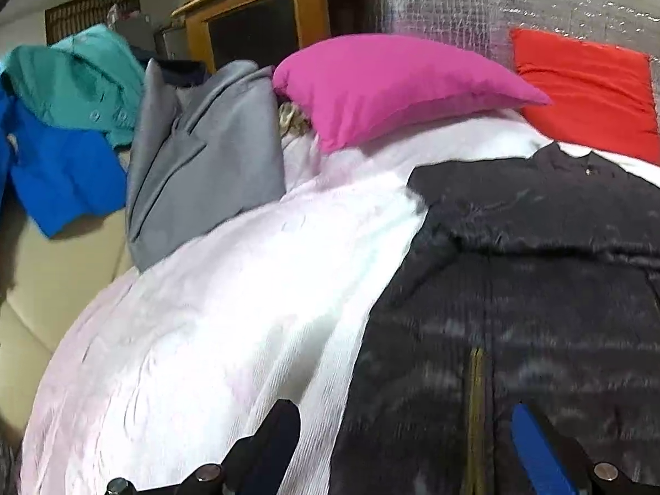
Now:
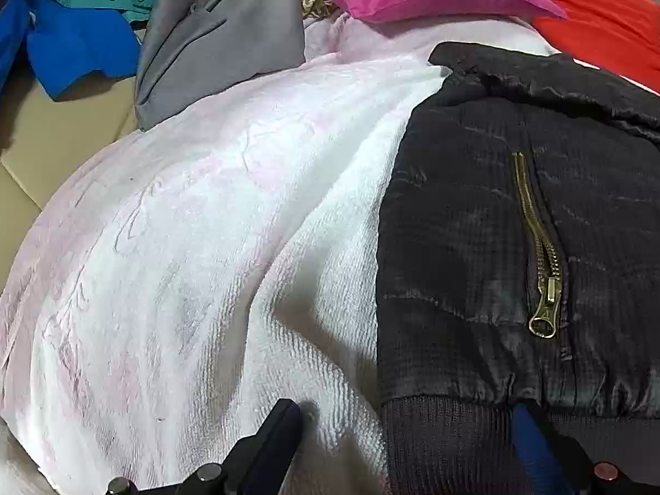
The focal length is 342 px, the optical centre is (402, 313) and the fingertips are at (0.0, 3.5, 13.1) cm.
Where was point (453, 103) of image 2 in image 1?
[416, 286]
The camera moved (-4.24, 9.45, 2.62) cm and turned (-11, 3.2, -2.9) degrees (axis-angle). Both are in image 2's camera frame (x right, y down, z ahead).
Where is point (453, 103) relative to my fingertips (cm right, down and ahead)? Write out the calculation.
Match in image 1: (416, 286)
Lens distortion: too large to triangulate
Estimated depth ≈ 23.3 cm
Right of the camera ≈ 4.0 cm
Down from the camera ≈ -16.8 cm
Offset = (right, down, depth) - fingertips = (4.0, -16.8, 23.3) - (0.0, 3.5, 13.1) = (4.0, -20.3, 10.2) cm
Is that point where the fingertips would close? no
